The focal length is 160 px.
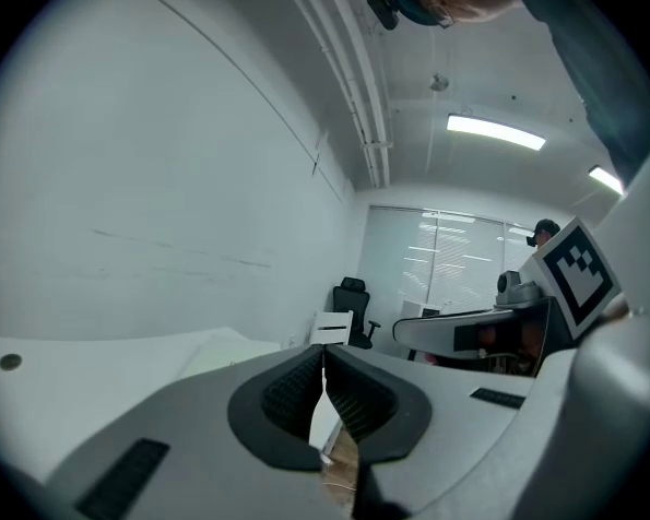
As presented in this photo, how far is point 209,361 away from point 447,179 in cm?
333.1

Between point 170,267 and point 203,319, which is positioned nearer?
point 170,267

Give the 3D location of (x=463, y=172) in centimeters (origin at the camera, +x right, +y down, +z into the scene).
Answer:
(228.8, -146.1, 207.8)

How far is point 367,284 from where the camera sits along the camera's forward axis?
2.415 m

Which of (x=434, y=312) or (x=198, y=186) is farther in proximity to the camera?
(x=434, y=312)

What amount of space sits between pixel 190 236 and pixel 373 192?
2.626 m

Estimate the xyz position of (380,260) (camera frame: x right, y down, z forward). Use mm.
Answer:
(834, 7, 2403)

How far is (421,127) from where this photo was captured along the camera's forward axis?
192.5 centimetres

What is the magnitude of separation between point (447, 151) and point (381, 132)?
161.0 cm

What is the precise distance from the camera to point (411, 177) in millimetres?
2402

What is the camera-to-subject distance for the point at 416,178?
93.28 inches

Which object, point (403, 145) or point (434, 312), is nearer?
point (434, 312)

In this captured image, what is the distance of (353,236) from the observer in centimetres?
258.5

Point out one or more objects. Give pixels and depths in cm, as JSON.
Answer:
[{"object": "folder", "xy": [229, 357], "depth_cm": 38.5}]

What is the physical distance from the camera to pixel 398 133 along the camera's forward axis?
2222 millimetres

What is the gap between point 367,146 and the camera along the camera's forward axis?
171.4 centimetres

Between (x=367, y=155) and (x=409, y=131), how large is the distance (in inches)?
42.74

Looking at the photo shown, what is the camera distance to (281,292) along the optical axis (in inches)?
52.01
